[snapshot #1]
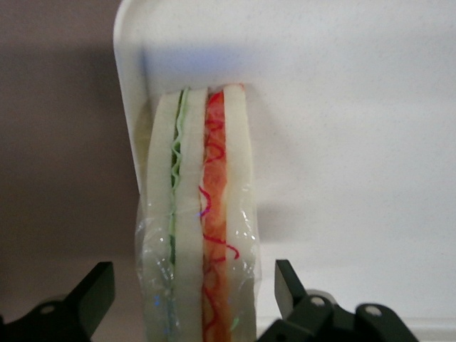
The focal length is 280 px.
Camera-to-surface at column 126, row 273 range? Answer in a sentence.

Its depth is about 22.4 centimetres.

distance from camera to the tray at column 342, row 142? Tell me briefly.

Around 16.8 centimetres.

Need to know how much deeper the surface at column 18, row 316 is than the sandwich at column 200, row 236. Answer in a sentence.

The surface at column 18, row 316 sits 13.0 centimetres further back.

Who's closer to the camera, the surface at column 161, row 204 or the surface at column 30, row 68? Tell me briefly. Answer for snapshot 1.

The surface at column 161, row 204, it seems.

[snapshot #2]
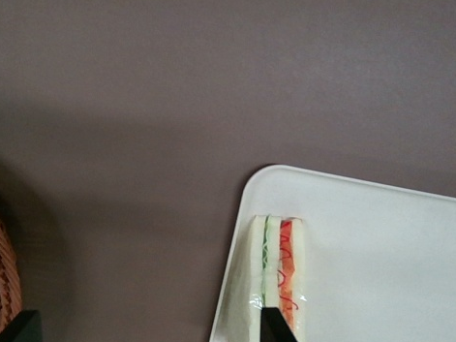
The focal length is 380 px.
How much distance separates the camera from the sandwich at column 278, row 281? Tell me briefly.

33.4 centimetres from the camera.

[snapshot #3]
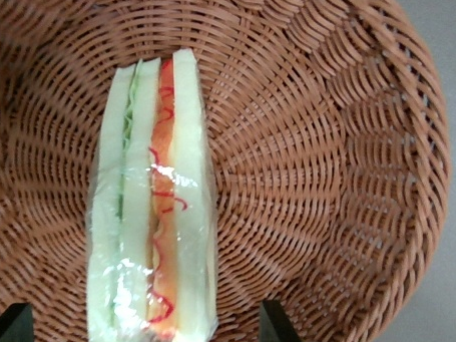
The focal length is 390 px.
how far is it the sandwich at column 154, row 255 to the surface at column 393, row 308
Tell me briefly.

Estimated: 14.4 centimetres.

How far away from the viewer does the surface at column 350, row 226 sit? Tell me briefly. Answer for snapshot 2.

37.8 centimetres from the camera.

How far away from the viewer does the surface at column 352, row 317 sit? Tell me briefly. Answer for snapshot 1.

Roughly 10.3 centimetres.

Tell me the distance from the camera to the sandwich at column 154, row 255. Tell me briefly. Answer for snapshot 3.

15.8 centimetres or so.

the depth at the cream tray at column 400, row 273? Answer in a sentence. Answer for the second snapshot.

Its depth is about 39.2 centimetres.

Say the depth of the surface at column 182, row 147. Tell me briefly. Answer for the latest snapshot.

17.9 centimetres.

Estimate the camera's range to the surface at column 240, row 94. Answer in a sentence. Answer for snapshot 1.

The surface at column 240, row 94 sits about 15.0 centimetres away.

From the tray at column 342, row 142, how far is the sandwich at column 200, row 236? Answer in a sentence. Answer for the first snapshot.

It's about 10.4 centimetres.

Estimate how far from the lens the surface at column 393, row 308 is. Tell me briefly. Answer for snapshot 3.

22.2 centimetres, roughly.

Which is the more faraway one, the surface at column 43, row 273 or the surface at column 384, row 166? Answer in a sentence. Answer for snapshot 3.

The surface at column 43, row 273 is further.

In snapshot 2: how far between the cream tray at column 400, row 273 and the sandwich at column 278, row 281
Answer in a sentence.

It's about 14.3 centimetres.

